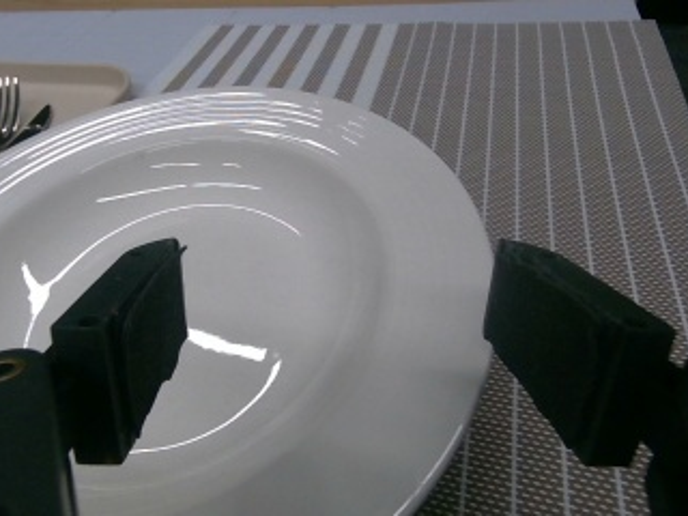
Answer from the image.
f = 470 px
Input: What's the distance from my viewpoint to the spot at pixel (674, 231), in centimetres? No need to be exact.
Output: The camera is 19 cm from the spot at pixel (674, 231).
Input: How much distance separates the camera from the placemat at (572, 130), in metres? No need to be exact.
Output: Looks like 0.24 m.
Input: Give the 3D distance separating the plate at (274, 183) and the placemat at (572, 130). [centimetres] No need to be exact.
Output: 15 cm
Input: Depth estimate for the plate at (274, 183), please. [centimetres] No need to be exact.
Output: The camera is 20 cm from the plate at (274, 183).
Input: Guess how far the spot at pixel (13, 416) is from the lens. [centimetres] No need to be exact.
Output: Depth: 5 cm.
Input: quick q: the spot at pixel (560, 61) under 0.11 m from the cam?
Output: No.
